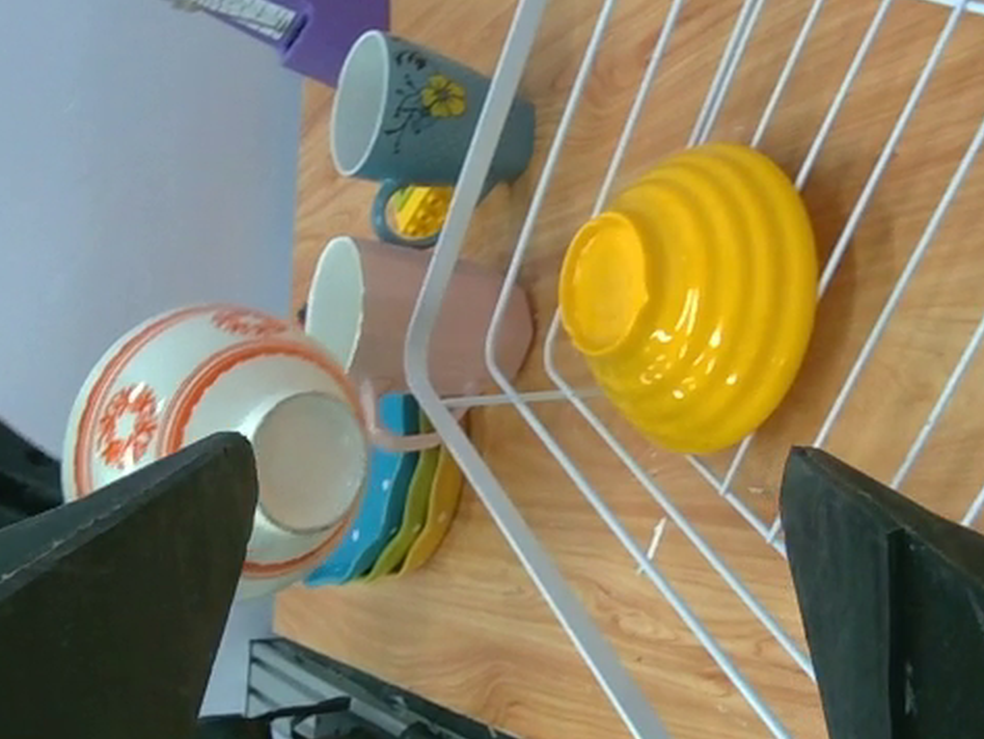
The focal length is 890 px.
From the camera's view, which of right or left makes the statement 'the red-rimmed whitish cup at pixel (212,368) lies to the ___ of the pink mug' true?
A. left
B. right
A
From the viewpoint of someone looking back toward the camera, is the pink mug right of the red-rimmed whitish cup?
A. yes
B. no
B
To get the red-rimmed whitish cup sharp after focusing on the pink mug, would the focus have to move closer in?
A. no
B. yes
B
